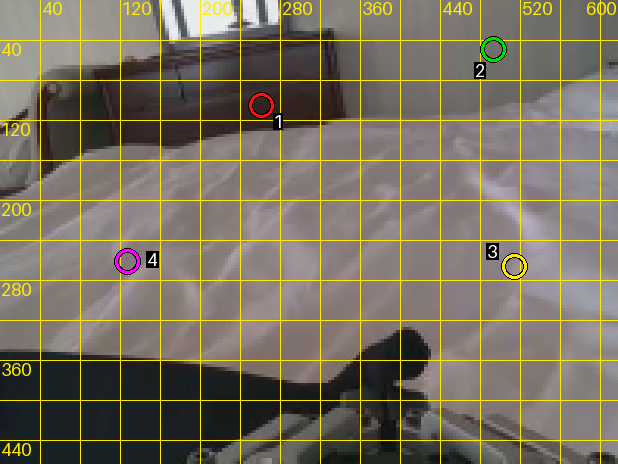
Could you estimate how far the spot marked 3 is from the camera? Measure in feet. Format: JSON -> {"result_ft": 1.5}
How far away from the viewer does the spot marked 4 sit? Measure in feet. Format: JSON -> {"result_ft": 2.1}
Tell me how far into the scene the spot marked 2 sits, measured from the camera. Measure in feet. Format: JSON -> {"result_ft": 10.6}
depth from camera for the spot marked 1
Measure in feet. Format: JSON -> {"result_ft": 9.6}
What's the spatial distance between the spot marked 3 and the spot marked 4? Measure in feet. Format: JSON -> {"result_ft": 1.3}
